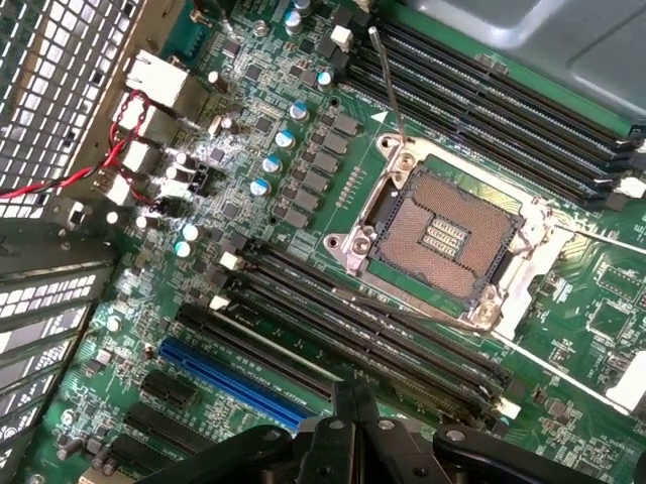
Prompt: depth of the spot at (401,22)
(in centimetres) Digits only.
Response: 19.0

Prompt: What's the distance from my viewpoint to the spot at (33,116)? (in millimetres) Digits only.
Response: 141

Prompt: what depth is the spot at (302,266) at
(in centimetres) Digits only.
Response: 19.8

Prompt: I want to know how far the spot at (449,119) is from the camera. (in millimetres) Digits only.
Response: 194

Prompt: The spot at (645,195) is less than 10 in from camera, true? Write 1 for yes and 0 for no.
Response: 1

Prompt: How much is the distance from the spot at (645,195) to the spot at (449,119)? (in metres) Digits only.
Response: 0.100

